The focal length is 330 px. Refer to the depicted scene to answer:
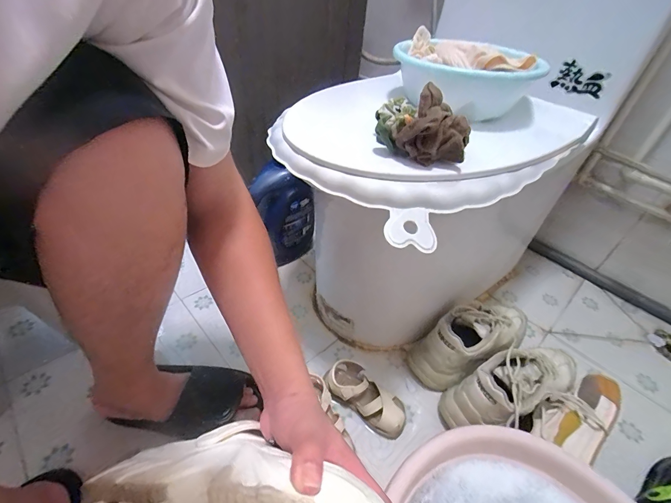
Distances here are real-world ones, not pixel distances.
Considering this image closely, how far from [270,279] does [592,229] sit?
3.155 feet

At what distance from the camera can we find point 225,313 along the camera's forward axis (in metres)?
0.361

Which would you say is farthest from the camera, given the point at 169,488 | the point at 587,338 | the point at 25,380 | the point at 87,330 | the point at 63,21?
the point at 587,338

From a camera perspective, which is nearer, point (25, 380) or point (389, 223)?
point (389, 223)

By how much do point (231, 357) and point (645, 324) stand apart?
38.05 inches

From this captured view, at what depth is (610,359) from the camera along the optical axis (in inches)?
28.54

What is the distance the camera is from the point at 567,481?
1.353 ft

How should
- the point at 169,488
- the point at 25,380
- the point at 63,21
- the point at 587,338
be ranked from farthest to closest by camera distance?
1. the point at 587,338
2. the point at 25,380
3. the point at 169,488
4. the point at 63,21

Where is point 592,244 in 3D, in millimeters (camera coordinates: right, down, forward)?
(730, -20, 925)

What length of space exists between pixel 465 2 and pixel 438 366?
75.8 cm

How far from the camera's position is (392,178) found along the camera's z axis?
369 millimetres

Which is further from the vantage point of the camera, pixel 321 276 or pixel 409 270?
pixel 321 276

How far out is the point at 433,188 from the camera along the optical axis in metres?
0.369

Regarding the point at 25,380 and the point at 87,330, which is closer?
the point at 87,330

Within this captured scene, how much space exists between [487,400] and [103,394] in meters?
0.581

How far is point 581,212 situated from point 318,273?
774mm

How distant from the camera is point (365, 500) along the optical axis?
22.2 centimetres

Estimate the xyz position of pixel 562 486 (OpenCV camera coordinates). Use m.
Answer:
(0.295, 0.305, 0.422)

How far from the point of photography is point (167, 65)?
235 millimetres

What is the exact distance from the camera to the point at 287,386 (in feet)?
1.026

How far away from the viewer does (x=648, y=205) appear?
757mm

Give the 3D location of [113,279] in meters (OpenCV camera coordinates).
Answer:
(-0.188, 0.024, 0.276)

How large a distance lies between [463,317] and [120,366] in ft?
1.833
